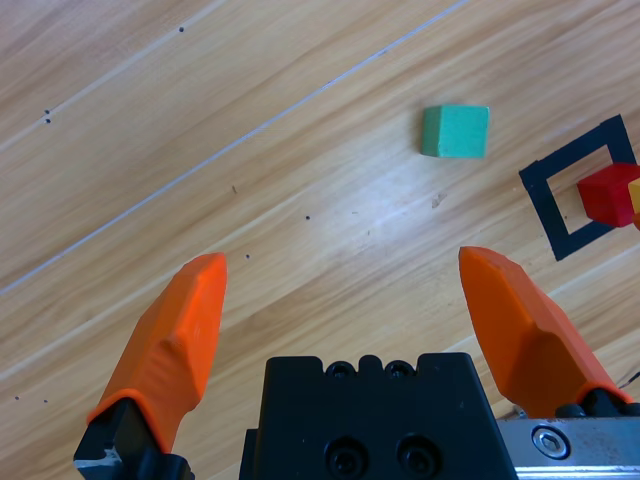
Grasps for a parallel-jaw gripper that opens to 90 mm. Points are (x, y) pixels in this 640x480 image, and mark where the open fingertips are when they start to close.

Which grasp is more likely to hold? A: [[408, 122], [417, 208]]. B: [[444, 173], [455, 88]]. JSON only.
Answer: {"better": "B", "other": "slips"}

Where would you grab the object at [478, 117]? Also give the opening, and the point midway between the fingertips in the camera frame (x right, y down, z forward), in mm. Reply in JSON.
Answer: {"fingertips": [[440, 172], [456, 89]], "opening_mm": 70, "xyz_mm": [111, -95, 337]}

